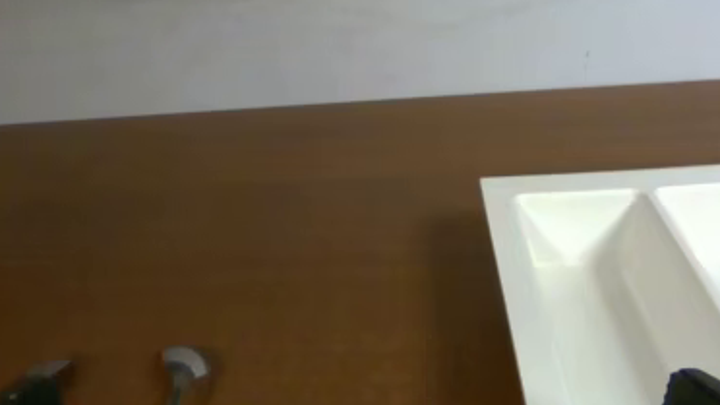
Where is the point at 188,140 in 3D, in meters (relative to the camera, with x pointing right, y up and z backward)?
(-0.158, 0.058, -0.583)

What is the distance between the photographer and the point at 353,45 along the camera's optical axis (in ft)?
1.935

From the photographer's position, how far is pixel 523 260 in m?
0.309

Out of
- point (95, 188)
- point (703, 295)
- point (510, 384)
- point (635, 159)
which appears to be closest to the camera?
point (703, 295)

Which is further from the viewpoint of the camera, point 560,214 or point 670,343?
point 560,214

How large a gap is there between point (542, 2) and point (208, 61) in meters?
0.318

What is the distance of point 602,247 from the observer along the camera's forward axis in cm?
37.3

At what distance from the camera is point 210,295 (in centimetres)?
39.1

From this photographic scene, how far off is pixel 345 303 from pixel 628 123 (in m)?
0.310

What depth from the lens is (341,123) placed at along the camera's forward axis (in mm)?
579

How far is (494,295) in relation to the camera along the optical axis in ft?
1.199

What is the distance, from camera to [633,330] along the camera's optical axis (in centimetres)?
33.4

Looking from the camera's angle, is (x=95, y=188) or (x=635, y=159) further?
(x=95, y=188)

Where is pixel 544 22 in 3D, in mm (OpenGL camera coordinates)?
(169, 165, -567)

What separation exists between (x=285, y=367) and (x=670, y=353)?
0.641ft

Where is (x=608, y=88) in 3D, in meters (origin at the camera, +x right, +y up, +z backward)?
(0.236, 0.108, -0.588)

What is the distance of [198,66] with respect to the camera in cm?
60.8

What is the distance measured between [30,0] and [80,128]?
127mm

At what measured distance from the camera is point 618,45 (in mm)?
574

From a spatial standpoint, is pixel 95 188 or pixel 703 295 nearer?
pixel 703 295

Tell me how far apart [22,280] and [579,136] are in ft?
1.414

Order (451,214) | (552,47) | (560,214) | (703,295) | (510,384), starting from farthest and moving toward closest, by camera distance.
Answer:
(552,47)
(451,214)
(560,214)
(510,384)
(703,295)

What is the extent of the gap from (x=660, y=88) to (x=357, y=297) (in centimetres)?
38.2
